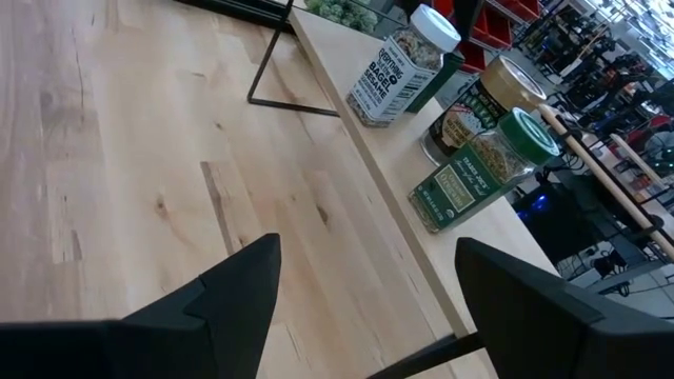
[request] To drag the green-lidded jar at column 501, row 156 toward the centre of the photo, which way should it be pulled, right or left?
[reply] left
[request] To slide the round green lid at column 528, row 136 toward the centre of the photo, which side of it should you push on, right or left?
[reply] right
